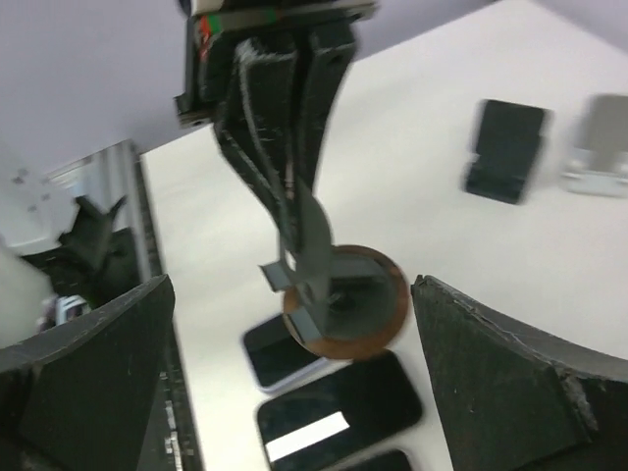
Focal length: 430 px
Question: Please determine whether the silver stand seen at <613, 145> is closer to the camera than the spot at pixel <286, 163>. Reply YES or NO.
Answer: NO

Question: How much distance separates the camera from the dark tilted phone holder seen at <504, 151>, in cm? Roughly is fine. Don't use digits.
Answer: forty-eight centimetres

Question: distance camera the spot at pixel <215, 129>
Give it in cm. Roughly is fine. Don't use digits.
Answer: twenty-three centimetres

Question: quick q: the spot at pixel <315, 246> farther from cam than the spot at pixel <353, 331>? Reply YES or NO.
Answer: NO

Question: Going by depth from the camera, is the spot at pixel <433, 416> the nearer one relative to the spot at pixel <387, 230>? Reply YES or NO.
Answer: YES

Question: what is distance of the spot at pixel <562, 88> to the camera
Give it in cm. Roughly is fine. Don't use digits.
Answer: fifty-nine centimetres

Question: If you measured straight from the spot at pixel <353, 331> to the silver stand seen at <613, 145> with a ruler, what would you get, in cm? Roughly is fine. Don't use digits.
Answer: thirty-eight centimetres

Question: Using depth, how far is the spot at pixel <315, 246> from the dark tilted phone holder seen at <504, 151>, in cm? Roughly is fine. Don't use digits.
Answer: thirty-four centimetres

